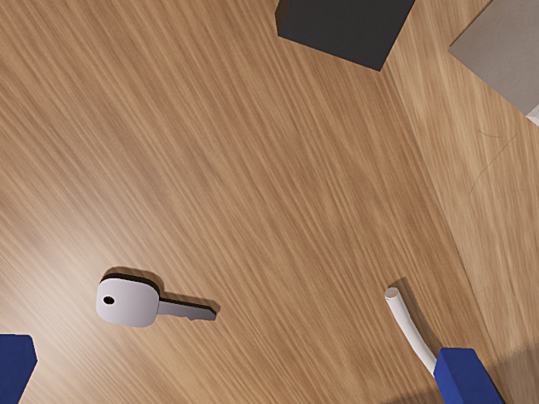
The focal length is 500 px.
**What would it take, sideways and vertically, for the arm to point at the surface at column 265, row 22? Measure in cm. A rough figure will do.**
1 cm right, 6 cm up

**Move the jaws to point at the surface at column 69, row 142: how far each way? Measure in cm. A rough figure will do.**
5 cm left, 2 cm up

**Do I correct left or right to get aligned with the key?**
Left

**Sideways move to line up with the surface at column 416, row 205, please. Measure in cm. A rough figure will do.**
6 cm right

